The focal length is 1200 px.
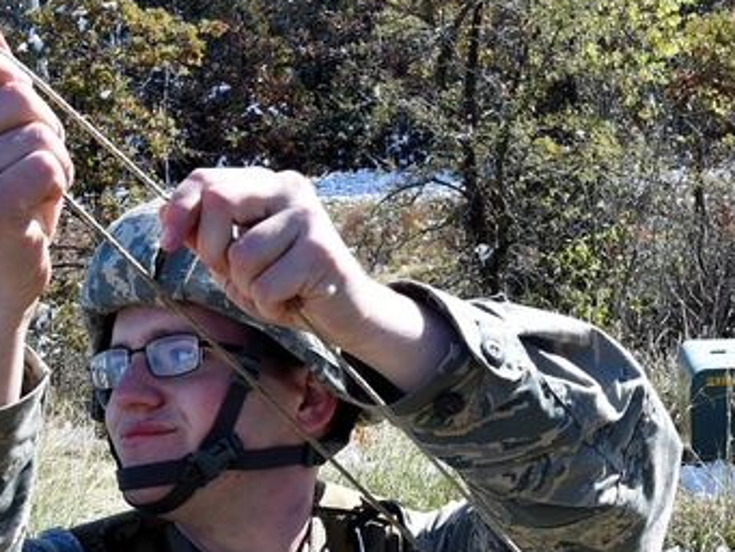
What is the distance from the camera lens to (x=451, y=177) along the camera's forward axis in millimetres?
10068

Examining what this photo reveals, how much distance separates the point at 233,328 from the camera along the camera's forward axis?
6.73 ft

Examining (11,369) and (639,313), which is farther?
(639,313)

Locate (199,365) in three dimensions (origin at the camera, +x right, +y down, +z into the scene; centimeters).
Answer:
(-28, 15, 198)

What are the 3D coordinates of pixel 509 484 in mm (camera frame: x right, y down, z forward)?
(193, 283, 1650)

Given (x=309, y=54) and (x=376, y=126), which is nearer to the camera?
(x=376, y=126)

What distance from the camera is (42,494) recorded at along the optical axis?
5.26 m

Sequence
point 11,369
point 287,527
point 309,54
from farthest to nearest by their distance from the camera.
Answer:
point 309,54 → point 287,527 → point 11,369

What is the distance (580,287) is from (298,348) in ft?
25.0

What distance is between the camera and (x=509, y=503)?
1.68 meters

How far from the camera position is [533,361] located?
68.2 inches

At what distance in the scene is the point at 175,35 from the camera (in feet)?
38.2

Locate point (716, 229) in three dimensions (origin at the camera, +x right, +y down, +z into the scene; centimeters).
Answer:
(281, -38, 990)

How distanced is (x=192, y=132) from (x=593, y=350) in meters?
24.1

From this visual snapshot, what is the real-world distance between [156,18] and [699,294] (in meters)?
5.37

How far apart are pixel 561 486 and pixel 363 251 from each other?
821cm

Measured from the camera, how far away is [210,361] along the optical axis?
1.99 m

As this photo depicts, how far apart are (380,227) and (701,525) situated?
17.8 feet

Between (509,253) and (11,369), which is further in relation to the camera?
(509,253)

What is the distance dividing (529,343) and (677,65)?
9.53m

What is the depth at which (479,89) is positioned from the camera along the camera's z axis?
9.43 meters

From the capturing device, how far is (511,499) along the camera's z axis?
1.67 metres

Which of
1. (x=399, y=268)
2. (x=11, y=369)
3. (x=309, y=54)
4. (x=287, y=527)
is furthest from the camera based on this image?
(x=309, y=54)
